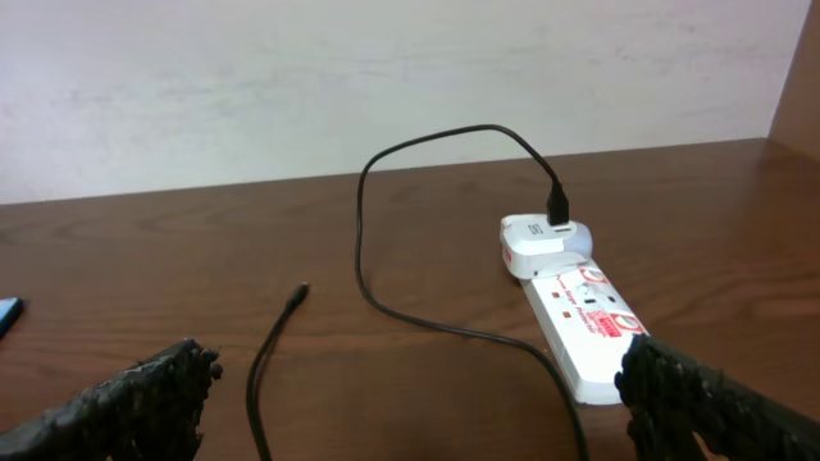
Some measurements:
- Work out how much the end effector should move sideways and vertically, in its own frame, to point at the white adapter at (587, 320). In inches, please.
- You'd move 5.0 inches to the right and 4.3 inches down.
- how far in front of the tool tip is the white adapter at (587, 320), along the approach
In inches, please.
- 6.6 inches more.
